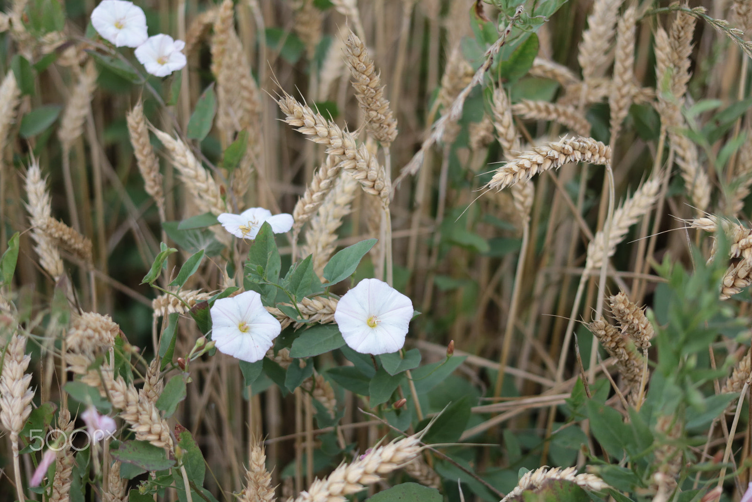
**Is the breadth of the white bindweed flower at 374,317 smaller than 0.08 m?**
Yes.

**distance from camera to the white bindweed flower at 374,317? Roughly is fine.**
Estimated at 0.33 m.

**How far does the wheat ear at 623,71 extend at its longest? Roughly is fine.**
Maybe 0.08 m.

